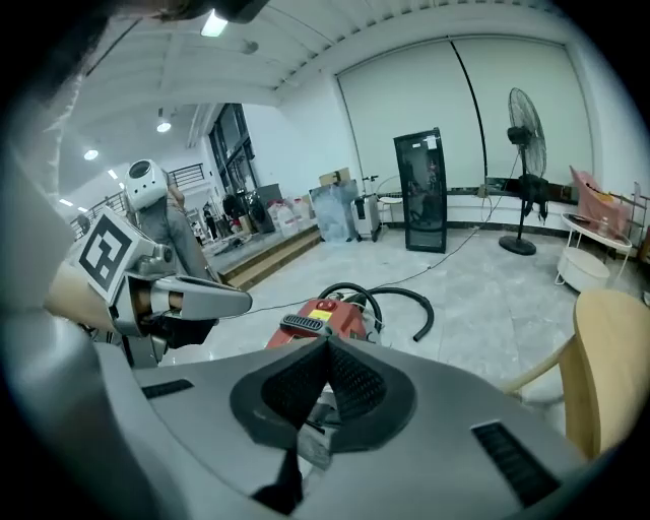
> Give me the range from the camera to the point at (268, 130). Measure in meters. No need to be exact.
It's 2.65m away.
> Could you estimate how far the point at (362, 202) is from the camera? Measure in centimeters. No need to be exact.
Depth: 176cm.
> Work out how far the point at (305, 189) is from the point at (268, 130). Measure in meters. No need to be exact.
Around 1.71m.
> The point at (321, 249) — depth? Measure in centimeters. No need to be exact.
Around 217cm.
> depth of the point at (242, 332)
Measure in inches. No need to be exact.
The depth is 39in.
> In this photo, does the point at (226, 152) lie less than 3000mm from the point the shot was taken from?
no
